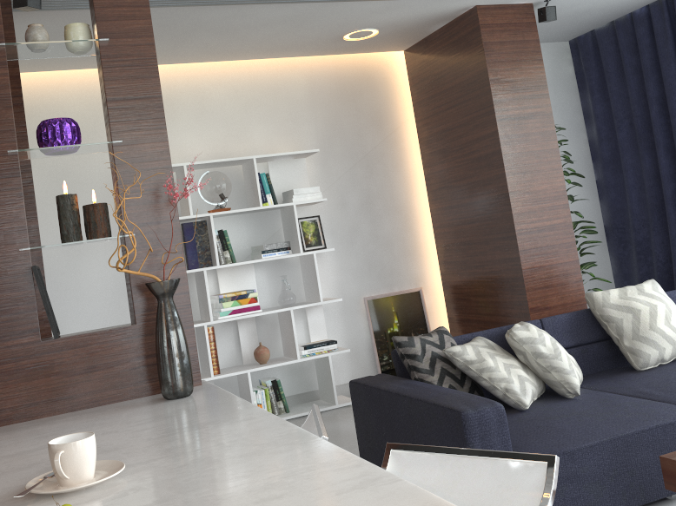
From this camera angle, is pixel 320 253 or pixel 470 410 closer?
pixel 470 410

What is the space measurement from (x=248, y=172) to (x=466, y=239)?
1641 millimetres

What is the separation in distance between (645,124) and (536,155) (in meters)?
1.44

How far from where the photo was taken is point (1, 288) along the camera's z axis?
2.20 m

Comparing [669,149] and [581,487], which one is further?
[669,149]

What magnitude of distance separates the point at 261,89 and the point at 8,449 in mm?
4142

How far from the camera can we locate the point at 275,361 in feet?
17.7

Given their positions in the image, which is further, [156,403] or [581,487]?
[581,487]

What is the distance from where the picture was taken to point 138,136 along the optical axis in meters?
2.36

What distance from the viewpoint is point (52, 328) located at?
87.4 inches

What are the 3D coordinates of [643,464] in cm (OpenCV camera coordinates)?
(110, 76, 292)

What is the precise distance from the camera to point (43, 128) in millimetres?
2284

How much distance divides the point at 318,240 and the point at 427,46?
1.66 metres

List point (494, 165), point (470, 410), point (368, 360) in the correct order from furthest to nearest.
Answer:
1. point (368, 360)
2. point (494, 165)
3. point (470, 410)

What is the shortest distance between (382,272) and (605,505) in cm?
324

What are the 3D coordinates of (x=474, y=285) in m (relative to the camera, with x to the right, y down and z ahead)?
(0.97, 0.22, 5.58)

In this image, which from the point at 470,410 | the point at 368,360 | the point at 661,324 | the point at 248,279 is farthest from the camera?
the point at 368,360

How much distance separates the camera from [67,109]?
510cm

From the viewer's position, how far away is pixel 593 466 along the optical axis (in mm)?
2838

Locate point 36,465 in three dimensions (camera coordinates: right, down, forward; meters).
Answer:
(-0.64, 0.45, 1.65)

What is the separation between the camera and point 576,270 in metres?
5.20

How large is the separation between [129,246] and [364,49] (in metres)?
3.79

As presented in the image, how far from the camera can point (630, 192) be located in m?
6.25
